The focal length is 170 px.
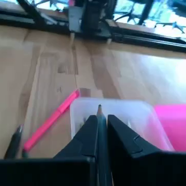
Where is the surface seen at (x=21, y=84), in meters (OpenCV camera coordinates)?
(-0.126, -0.015, 0.291)

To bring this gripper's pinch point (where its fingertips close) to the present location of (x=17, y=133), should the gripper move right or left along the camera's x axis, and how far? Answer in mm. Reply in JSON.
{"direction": "left", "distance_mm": 104}

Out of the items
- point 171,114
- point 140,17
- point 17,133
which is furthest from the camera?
point 140,17

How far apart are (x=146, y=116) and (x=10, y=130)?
210 millimetres

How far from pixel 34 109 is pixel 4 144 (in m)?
0.069

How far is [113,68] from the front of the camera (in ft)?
1.297

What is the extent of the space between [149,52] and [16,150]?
1.456ft

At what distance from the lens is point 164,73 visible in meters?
0.432

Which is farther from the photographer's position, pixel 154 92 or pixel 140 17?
pixel 140 17

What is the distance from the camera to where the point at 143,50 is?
50.5 centimetres

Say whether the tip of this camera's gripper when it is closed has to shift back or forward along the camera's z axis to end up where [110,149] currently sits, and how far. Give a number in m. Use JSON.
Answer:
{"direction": "back", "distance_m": 0.024}

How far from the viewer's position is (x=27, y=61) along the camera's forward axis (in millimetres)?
341

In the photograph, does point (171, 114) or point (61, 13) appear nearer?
point (171, 114)

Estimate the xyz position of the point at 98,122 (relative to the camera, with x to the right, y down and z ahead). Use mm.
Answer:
(3, 16, 94)

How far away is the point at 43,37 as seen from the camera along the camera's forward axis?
0.430 m

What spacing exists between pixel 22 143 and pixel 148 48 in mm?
450

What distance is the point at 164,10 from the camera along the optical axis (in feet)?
10.008

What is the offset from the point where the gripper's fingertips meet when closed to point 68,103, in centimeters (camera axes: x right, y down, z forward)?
(-4.6, -0.2, 17.0)

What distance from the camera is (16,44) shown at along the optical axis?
1.246ft

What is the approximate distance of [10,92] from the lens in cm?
27.3

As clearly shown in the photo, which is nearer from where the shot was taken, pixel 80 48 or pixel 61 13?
pixel 80 48

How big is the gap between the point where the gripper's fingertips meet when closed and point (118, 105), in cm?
17.1

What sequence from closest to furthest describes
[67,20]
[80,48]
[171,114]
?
[171,114], [80,48], [67,20]

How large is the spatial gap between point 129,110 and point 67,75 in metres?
0.142

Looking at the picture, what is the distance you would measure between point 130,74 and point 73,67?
0.134 metres

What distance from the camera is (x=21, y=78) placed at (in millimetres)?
303

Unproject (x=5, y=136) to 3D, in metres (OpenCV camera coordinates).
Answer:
(-0.116, 0.057, 0.217)
